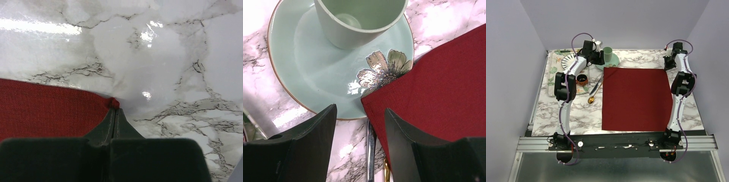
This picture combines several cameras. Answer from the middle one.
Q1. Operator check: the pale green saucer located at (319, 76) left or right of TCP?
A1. left

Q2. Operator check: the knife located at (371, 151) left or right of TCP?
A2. right

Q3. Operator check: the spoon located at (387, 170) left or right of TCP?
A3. right

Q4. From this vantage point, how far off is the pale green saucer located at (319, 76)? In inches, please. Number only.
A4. 8.0

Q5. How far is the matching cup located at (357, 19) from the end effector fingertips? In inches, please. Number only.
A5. 5.6

